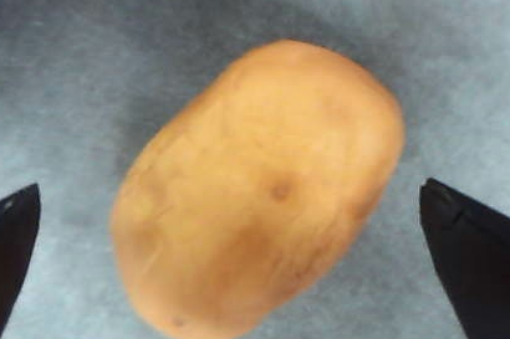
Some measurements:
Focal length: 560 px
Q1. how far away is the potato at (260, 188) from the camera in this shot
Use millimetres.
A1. roughly 132 millimetres

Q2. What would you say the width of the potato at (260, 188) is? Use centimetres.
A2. roughly 5.3 centimetres

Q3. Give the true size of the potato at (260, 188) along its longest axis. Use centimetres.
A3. roughly 8.8 centimetres

